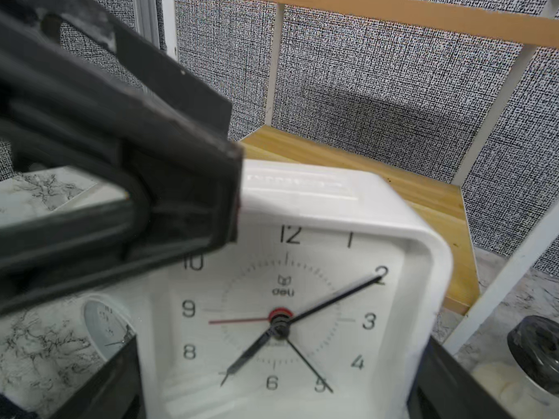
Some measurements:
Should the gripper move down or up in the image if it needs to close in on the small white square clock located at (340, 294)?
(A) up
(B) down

(A)

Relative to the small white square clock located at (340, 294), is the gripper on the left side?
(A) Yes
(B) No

(A)

